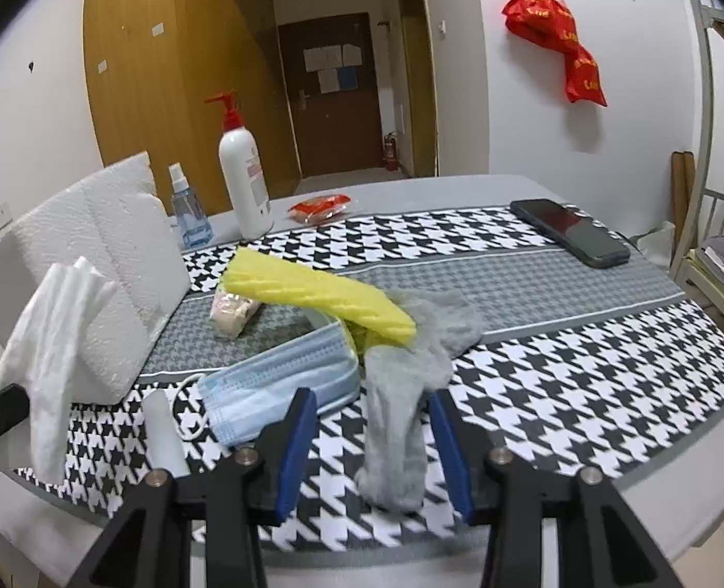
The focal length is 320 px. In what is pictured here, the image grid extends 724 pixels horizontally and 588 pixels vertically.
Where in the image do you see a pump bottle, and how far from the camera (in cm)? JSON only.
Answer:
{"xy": [243, 186], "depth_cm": 35.6}

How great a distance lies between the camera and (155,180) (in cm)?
124.5

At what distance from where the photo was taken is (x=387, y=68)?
3.006 metres

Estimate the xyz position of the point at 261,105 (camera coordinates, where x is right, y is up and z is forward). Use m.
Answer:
(-0.833, 1.557, 2.174)

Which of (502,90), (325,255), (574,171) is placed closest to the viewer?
(325,255)

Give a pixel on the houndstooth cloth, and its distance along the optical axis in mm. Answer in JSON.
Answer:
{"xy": [578, 375], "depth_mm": 163}

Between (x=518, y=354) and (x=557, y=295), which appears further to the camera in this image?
(x=557, y=295)

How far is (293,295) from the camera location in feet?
0.531

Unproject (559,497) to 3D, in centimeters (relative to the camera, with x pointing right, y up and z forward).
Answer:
(5.1, -5.2, 5.7)

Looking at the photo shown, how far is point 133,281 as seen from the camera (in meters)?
0.220

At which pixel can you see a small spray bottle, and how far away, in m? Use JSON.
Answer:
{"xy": [188, 216], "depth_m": 0.401}

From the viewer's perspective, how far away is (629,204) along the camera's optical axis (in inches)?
50.01

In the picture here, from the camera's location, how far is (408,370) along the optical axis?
0.519 feet

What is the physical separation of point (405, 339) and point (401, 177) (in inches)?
130.98

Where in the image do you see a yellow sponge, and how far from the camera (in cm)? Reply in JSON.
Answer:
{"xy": [319, 294], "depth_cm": 16.6}

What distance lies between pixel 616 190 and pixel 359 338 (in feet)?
6.016

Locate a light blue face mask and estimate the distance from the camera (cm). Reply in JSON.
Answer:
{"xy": [279, 381], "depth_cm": 16.4}

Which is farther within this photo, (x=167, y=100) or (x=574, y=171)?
(x=574, y=171)

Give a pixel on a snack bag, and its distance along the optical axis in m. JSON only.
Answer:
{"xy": [232, 309], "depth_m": 0.231}

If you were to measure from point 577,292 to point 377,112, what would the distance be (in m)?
3.790

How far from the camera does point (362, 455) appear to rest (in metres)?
0.148

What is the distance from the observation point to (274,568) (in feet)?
0.324

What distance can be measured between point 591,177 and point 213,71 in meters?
2.065
